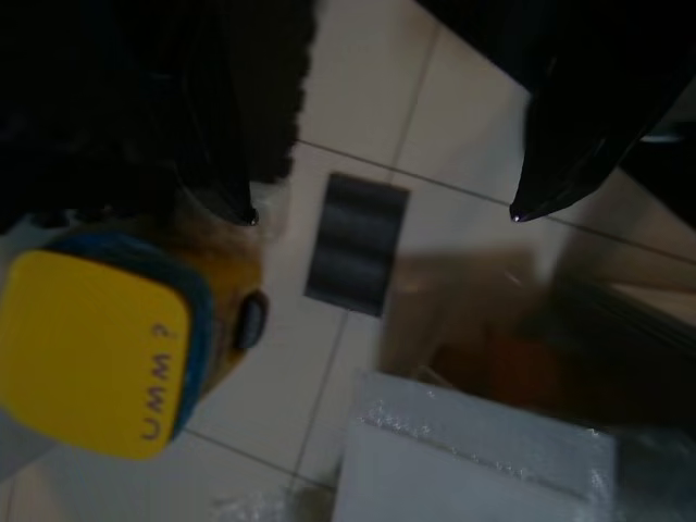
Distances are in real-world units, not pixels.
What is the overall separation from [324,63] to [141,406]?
21.80 inches

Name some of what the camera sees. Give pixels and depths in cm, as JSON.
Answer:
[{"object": "pale floor tiles", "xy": [359, 98], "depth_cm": 67.4}]

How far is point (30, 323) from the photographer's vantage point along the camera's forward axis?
0.514m

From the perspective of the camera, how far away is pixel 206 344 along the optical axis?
0.537 meters

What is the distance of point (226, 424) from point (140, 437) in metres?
0.326

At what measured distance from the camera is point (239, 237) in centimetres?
73.1

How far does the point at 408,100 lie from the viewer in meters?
0.664

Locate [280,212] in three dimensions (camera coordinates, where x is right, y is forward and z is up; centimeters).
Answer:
(-11.2, 70.3, 9.4)

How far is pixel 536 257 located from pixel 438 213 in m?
0.172

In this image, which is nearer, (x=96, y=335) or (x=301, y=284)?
(x=96, y=335)

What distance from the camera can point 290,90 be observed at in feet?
2.163

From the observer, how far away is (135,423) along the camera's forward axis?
517 mm

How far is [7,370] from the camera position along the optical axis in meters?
0.532

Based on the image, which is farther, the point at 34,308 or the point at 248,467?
the point at 248,467

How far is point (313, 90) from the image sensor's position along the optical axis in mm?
681

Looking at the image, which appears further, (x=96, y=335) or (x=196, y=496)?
(x=196, y=496)

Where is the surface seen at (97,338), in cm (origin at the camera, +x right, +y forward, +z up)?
(-29.5, 50.2, -8.0)

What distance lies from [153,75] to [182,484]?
97.1 cm
